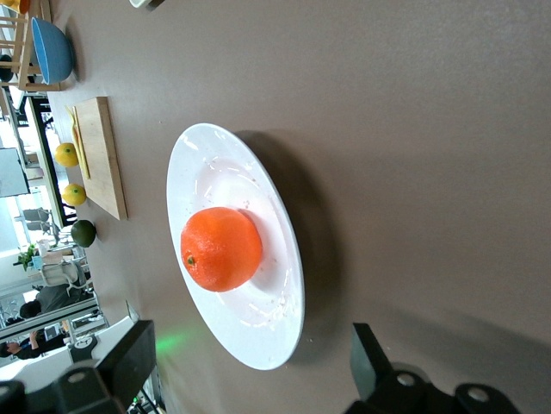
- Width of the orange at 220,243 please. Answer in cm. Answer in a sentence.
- Side to side, the width of the orange at 220,243 is about 7.0 cm.
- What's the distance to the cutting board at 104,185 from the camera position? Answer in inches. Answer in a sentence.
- In this image, the depth of the cutting board at 104,185 is roughly 28.1 in.
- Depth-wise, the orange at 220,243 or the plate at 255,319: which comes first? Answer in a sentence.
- Looking at the orange at 220,243 and the plate at 255,319, the camera sits closer to the orange.
